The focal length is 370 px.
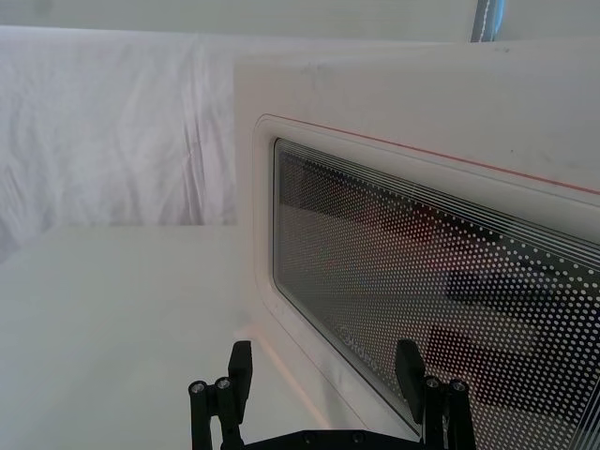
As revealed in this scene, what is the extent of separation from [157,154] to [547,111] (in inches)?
25.02

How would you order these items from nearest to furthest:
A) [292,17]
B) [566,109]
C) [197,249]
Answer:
1. [566,109]
2. [197,249]
3. [292,17]

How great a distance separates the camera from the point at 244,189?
0.319 m

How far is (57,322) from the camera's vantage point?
38.9 centimetres

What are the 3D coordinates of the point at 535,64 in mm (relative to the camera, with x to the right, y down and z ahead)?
(71, -49, 112)

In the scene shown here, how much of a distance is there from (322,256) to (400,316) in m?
0.071

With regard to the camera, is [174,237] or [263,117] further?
[174,237]

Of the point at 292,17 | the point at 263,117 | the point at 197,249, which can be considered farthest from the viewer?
the point at 292,17

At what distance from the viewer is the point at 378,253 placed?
0.664 feet

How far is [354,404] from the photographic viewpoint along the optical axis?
240mm

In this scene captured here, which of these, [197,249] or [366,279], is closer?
[366,279]

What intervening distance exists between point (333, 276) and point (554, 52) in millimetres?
167

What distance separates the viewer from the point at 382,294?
20.6 cm

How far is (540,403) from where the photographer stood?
5.61 inches

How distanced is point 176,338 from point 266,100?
0.821 feet

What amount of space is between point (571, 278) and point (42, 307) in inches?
19.05

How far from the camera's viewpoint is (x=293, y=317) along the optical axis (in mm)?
293

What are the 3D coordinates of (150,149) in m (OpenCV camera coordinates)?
(-0.265, -0.133, 0.645)

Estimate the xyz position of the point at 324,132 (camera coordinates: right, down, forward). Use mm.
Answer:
(13, -53, 210)

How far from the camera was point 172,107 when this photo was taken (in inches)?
24.57

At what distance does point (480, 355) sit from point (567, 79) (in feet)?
0.395

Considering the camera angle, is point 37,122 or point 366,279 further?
point 37,122

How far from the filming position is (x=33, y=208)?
659 mm
